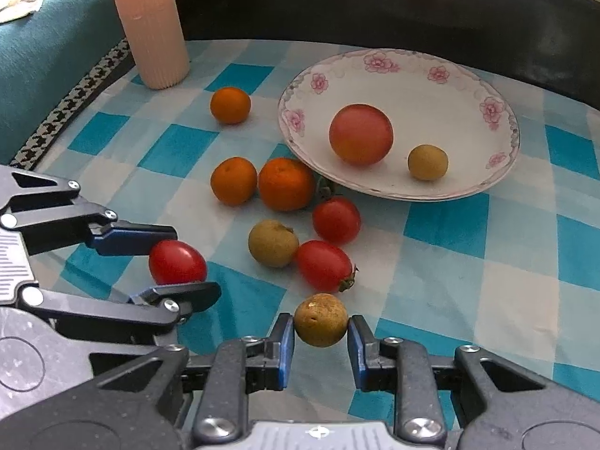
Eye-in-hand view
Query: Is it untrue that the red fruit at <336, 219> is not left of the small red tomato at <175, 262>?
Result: no
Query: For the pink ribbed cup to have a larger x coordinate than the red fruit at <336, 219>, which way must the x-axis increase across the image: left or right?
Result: left
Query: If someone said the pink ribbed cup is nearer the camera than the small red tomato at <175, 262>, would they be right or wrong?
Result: wrong
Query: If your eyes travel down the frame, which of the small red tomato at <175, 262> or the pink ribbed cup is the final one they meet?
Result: the small red tomato
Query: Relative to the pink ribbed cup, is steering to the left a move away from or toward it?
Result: toward
